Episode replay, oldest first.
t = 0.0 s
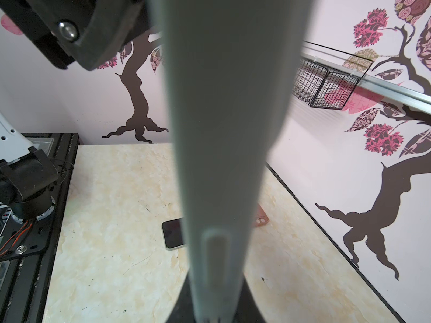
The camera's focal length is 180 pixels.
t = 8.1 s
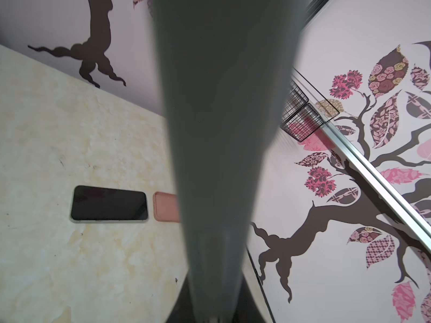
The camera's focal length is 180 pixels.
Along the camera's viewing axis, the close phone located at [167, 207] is 490 millimeters out.
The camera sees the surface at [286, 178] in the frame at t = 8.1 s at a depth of 630 millimeters.
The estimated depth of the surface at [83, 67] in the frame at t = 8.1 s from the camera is 570 millimeters.
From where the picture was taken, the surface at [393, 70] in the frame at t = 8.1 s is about 477 millimeters away.
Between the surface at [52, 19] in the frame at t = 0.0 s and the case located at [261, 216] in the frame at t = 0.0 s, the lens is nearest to the surface at [52, 19] in the frame at t = 0.0 s.
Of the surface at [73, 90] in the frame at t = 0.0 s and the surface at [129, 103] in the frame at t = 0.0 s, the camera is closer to the surface at [73, 90] in the frame at t = 0.0 s.
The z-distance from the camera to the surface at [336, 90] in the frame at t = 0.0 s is 567 millimeters.
